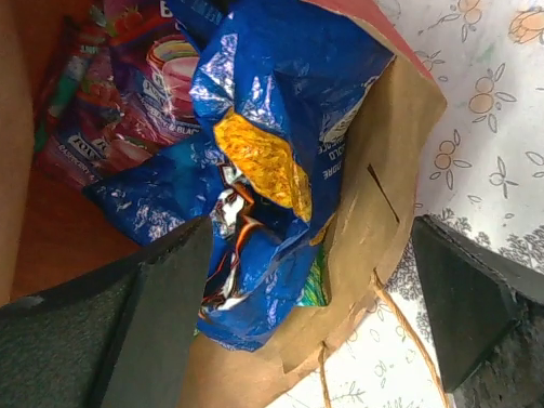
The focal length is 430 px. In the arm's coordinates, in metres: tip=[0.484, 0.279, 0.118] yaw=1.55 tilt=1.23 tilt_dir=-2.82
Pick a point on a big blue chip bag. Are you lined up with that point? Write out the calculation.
Big blue chip bag: pixel (287, 69)
Where the gripper would land if lowered straight down: (451, 238)
Gap right in the image ~ -0.003 m
Gap up in the image ~ 0.057 m
Image right, in the arm's axes = (cos(yaw), sin(yaw)) = (cos(1.55), sin(1.55)) = (0.021, 1.000)
Image up, in the arm's axes = (-sin(yaw), cos(yaw)) = (-1.000, 0.021)
Move = gap right * image right + gap up * image up = -0.003 * (0.021, 1.000) + 0.057 * (-1.000, 0.021) = (-0.057, -0.002) m
Target = tip + move = (0.484, 0.279) + (-0.057, -0.002) = (0.427, 0.277) m
Distance to move = sqrt((-0.057)**2 + (-0.002)**2) = 0.057 m
Lined up (within 0.02 m)? 0.057 >= 0.02, so no
